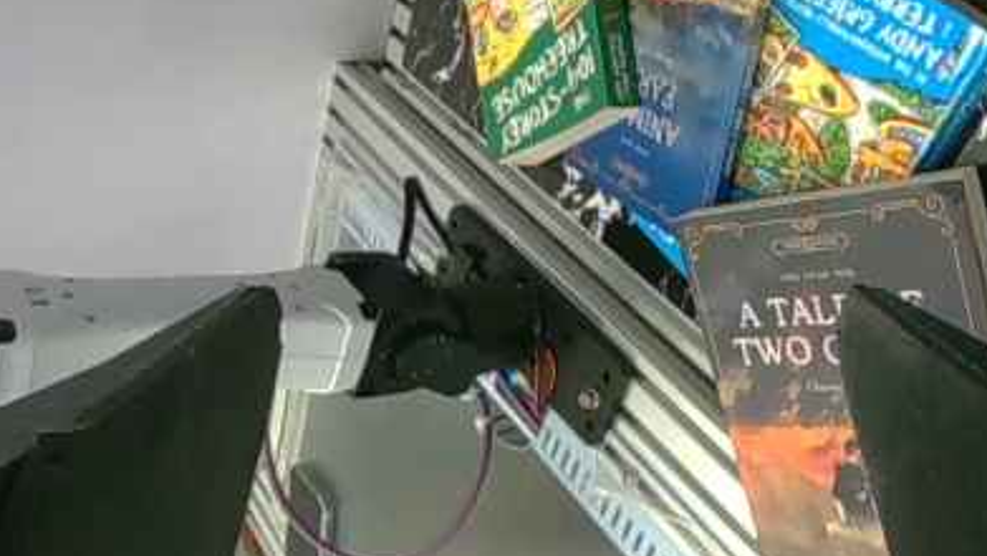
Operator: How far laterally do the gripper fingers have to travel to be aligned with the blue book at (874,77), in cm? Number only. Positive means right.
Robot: +13.9
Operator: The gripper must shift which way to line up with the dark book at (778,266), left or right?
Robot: right
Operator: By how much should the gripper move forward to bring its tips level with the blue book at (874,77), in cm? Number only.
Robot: 23.4
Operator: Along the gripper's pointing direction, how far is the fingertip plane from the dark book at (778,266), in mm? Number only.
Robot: 183
